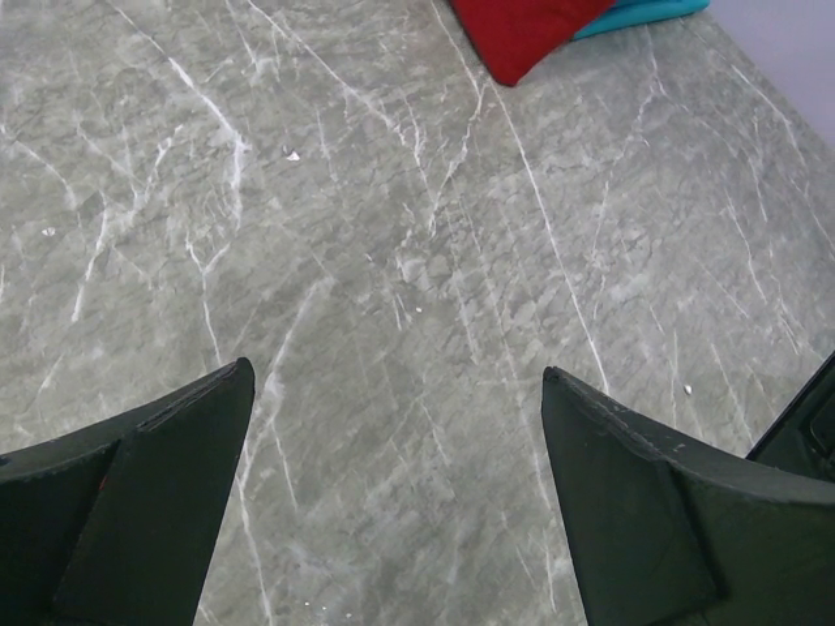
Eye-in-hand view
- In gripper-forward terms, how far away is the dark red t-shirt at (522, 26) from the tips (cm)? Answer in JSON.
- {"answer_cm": 43.2}
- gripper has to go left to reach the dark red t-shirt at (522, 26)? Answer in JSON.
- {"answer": false}
